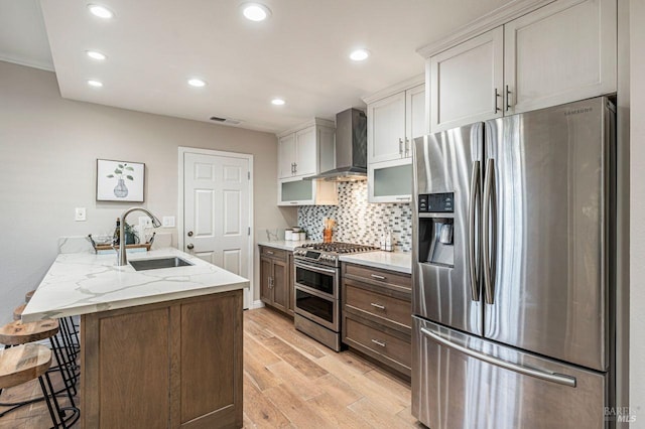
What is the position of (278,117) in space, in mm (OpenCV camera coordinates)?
(-517, -1148, 3754)

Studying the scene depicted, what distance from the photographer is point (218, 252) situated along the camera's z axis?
13.3ft

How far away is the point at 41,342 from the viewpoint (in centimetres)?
297

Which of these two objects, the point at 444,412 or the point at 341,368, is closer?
the point at 444,412

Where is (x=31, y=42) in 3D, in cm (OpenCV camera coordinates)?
(-238, -141, 260)

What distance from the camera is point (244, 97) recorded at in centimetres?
311

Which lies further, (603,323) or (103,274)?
(103,274)

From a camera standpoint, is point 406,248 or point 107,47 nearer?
point 107,47

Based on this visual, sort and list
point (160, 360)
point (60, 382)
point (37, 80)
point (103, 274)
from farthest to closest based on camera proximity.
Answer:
1. point (37, 80)
2. point (60, 382)
3. point (103, 274)
4. point (160, 360)

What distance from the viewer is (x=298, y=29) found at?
1937 millimetres

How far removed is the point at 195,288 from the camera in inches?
65.4

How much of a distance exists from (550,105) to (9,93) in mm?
4174

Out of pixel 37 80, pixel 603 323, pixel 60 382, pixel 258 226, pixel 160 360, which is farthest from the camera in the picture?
pixel 258 226

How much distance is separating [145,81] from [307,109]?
5.07 ft

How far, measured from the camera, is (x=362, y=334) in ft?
8.91

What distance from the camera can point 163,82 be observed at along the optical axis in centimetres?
272

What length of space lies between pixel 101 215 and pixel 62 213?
0.31 meters

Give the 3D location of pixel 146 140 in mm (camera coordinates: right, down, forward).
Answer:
(-1971, -830, 3564)

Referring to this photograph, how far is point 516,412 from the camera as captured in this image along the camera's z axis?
4.88 feet

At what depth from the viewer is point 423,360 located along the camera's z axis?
1899 mm

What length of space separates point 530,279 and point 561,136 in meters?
0.64

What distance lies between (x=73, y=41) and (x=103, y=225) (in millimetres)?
1869

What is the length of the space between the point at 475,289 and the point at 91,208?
3564 millimetres
